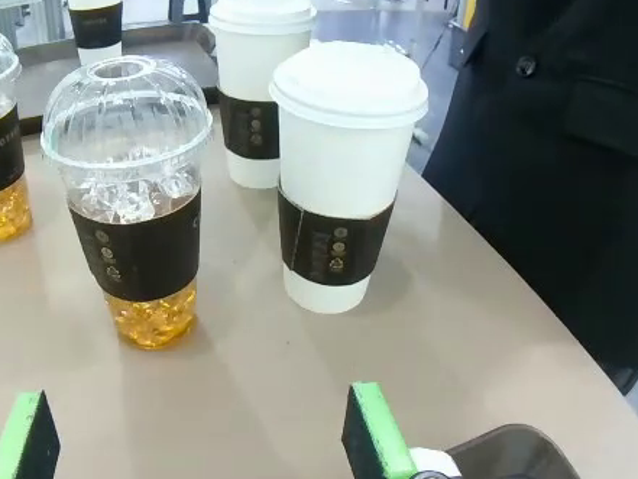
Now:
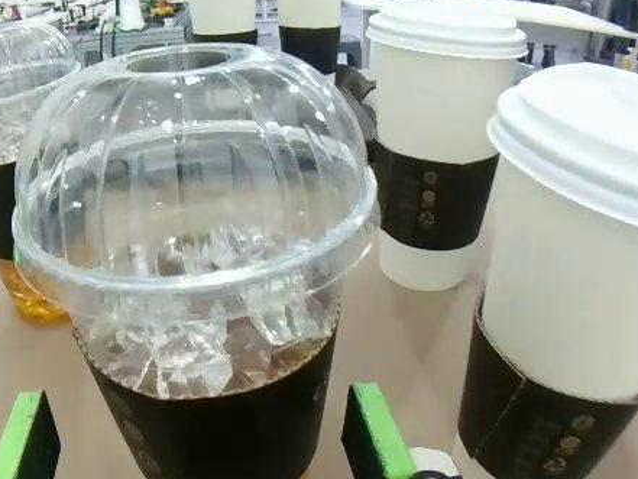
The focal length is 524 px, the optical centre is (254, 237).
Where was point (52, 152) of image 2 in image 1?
[70, 116]
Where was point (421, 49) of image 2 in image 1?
[243, 31]
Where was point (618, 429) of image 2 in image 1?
[370, 237]
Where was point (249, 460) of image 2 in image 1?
[165, 260]
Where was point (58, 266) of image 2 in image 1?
[81, 164]
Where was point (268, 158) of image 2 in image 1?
[165, 109]
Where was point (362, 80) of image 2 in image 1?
[209, 34]
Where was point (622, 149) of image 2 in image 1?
[326, 91]
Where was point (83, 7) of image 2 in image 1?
out of view
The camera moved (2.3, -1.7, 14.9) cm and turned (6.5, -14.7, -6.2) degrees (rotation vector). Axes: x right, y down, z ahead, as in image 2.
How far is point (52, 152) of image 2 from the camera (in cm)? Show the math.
Match in image 1: (70, 116)
Lens distortion: too large to triangulate
Depth ≈ 10.4 cm
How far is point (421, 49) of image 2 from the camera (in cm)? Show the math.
Match in image 1: (243, 31)
Lens distortion: too large to triangulate
Depth ≈ 23.3 cm
